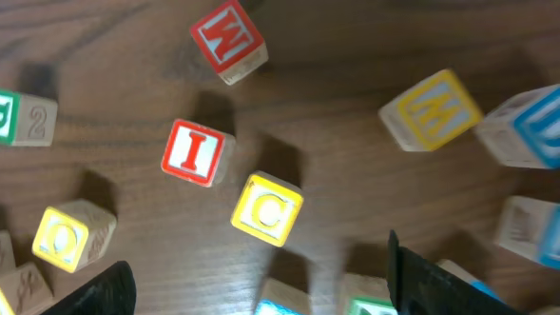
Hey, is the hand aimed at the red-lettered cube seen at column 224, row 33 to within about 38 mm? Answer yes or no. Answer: No
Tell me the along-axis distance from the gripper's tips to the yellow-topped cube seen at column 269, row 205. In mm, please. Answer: Approximately 68 mm
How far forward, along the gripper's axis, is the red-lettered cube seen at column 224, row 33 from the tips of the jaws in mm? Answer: Approximately 104 mm
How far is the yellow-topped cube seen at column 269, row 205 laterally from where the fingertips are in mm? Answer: Right 8 mm
